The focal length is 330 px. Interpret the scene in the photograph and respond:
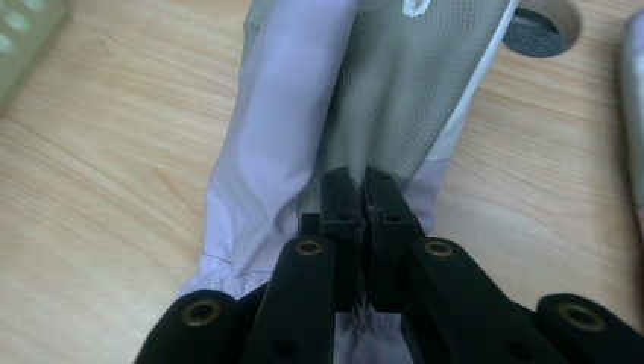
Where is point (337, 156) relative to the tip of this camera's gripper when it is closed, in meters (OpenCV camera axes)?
(-0.003, -0.015, 0.001)

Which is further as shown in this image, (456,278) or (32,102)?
(32,102)

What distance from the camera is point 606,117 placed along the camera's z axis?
0.170 metres

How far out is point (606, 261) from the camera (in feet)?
0.498

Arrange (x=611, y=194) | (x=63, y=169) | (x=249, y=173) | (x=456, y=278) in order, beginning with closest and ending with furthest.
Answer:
(x=456, y=278) < (x=249, y=173) < (x=611, y=194) < (x=63, y=169)

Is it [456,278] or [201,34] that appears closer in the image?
[456,278]

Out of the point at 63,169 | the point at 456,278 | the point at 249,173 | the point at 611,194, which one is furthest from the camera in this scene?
the point at 63,169

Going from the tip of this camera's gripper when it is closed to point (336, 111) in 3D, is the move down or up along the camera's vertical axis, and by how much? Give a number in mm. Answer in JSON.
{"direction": "up", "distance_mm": 30}

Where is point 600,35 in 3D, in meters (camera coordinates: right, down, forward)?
(0.156, -0.082, 0.183)

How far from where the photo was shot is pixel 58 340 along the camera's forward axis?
0.520 feet

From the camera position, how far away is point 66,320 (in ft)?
0.527

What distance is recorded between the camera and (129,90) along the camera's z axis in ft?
0.637

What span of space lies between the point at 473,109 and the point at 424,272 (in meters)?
0.138

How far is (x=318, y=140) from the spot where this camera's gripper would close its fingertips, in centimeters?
2.5

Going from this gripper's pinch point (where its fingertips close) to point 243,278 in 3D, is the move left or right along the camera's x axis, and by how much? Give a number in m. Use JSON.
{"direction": "left", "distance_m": 0.042}

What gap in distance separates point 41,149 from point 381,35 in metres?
0.199

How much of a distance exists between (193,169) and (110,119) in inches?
2.44

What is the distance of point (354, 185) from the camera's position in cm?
10.1

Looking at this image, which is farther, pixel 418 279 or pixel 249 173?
pixel 249 173

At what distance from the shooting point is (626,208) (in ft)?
0.517

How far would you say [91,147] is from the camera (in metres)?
0.185

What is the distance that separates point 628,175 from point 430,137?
12.7 cm

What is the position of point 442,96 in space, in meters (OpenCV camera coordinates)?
(0.039, -0.028, 0.107)

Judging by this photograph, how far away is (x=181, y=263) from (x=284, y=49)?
0.403 ft

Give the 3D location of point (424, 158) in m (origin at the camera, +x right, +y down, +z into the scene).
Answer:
(0.035, -0.008, 0.113)

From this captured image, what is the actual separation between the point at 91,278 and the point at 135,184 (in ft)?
0.169

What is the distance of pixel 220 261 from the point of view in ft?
0.506
